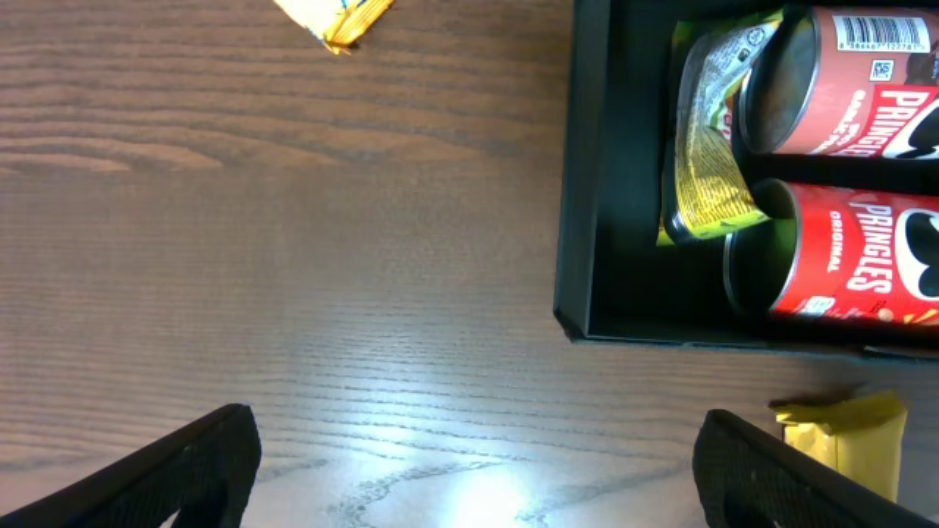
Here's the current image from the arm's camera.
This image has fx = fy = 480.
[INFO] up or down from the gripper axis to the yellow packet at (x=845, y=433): Down.
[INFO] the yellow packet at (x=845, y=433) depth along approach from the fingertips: 4.4 in.
